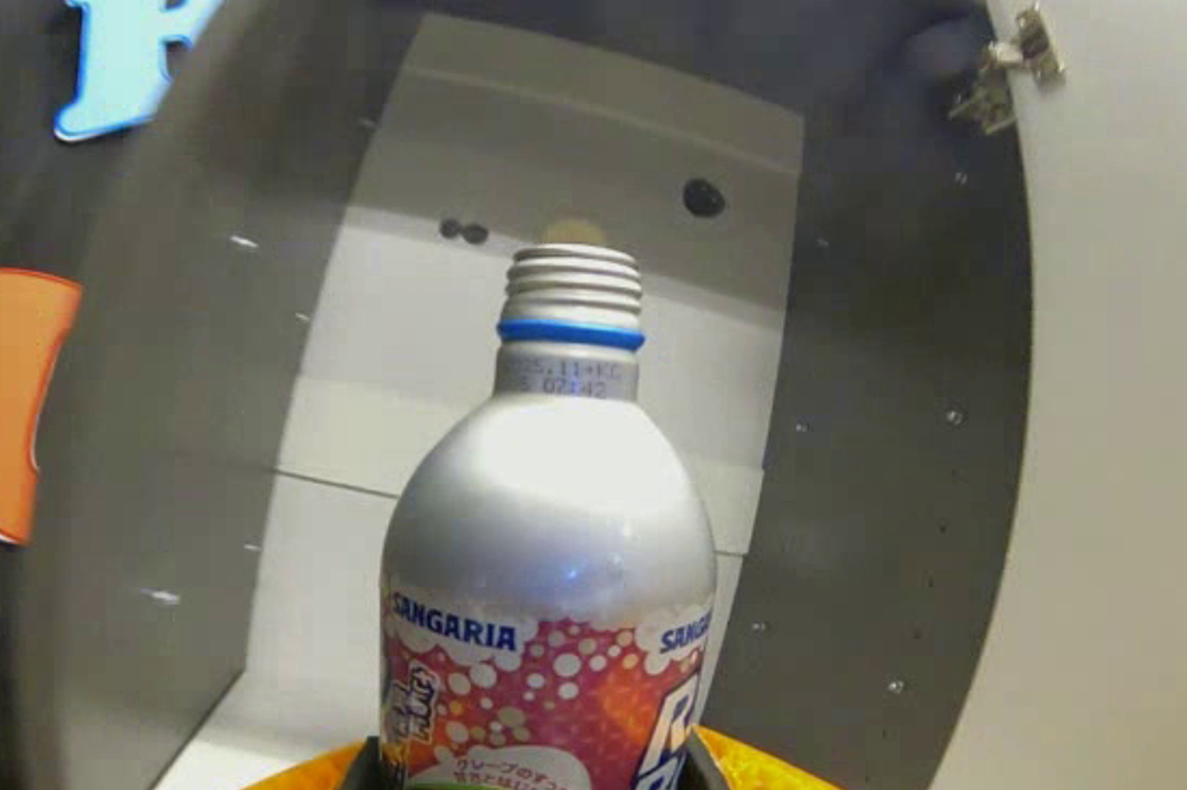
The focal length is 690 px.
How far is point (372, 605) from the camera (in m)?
0.417
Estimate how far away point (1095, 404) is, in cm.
20.1
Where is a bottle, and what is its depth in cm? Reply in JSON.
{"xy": [549, 557], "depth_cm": 9.6}
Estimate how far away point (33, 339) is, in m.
0.512
